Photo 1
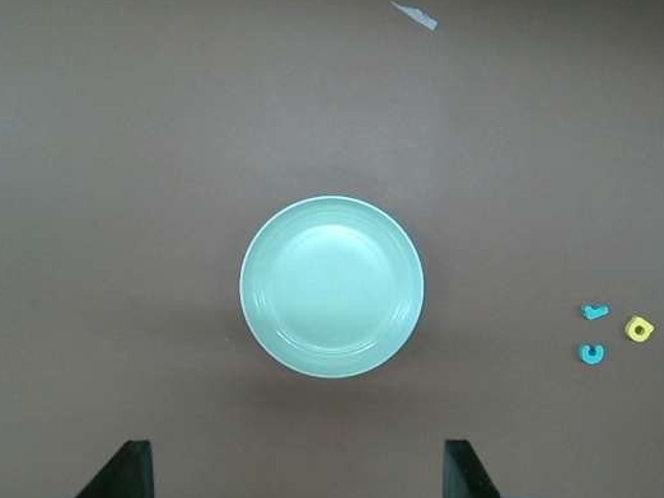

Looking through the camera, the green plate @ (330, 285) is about 21.6 inches away.
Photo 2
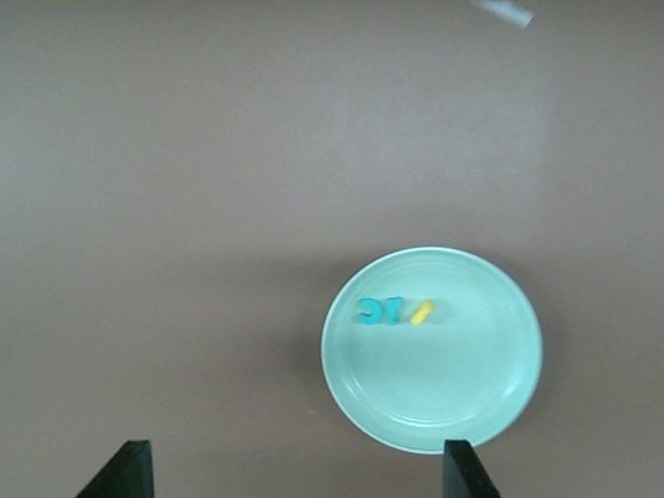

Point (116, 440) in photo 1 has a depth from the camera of 22.3 inches.
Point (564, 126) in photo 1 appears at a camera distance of 21.4 inches.
